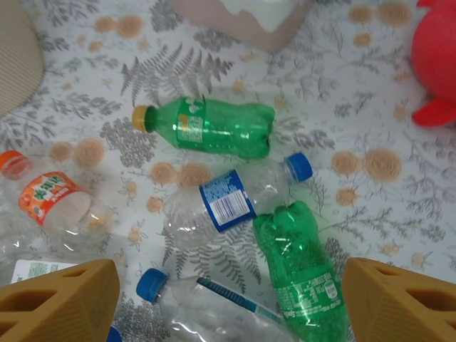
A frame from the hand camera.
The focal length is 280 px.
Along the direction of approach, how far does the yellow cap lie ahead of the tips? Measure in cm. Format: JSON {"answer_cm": 24.2}
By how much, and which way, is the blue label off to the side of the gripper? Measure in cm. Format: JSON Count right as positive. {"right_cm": 0.6}
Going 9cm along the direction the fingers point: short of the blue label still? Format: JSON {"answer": true}
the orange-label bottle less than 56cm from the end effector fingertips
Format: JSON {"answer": true}
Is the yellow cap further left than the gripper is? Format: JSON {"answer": true}
